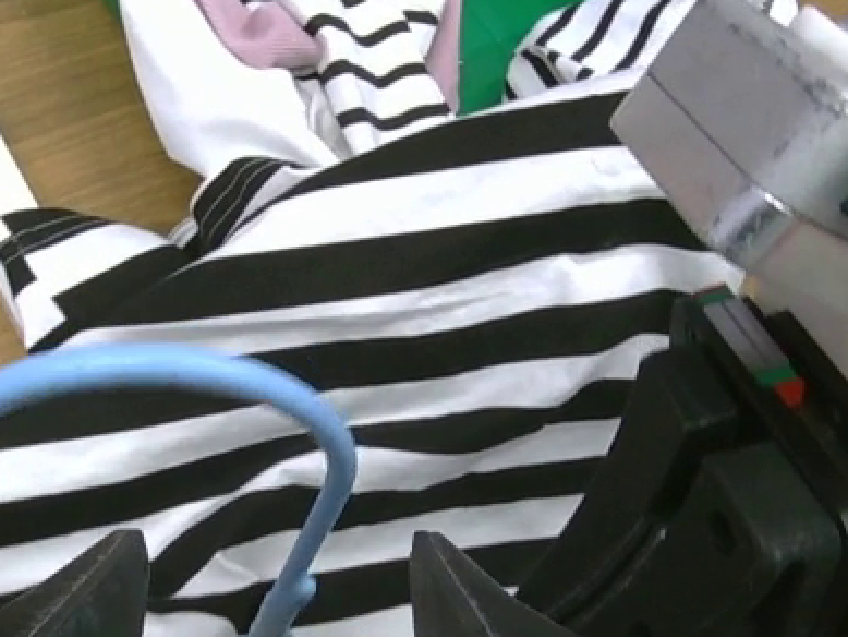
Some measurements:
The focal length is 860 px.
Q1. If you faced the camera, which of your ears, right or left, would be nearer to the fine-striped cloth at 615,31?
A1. left

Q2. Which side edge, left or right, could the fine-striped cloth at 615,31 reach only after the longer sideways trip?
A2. left

